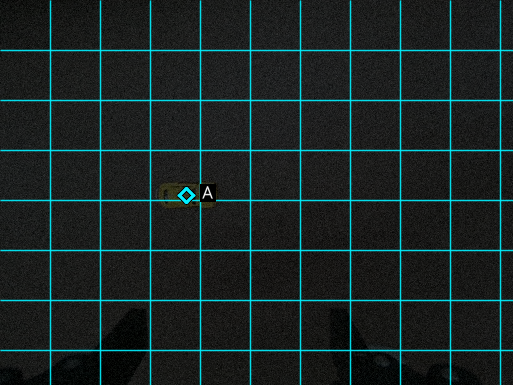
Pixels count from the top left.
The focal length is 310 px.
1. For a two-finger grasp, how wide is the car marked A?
Around 0.043 metres
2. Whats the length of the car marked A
Around 0.111 metres
